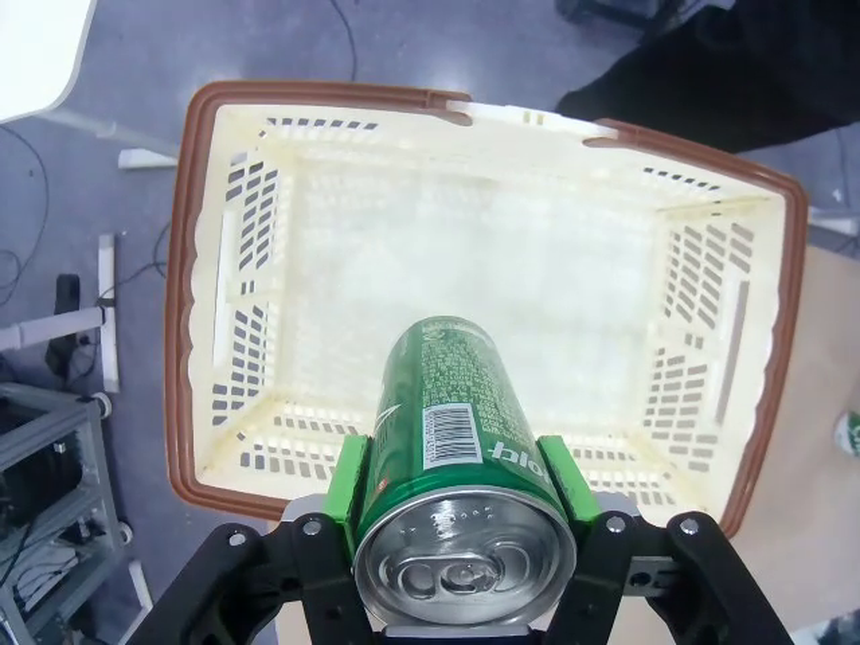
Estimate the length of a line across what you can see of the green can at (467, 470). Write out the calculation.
Physical size ≈ 4.4 cm
Endpoints: (368, 470), (547, 470)
Apparent size = 547 − 368 = 179 px
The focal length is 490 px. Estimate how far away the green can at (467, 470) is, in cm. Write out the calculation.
Depth = focal length × physical size / apparent size = 490 × 4.4 / 179 = 12.0 cm
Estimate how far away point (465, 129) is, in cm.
26.8
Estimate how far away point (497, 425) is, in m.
0.121
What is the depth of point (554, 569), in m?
0.099
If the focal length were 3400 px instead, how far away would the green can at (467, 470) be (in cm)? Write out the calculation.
Depth = focal length × physical size / apparent size = 3400 × 4.4 / 179 = 83.6 cm
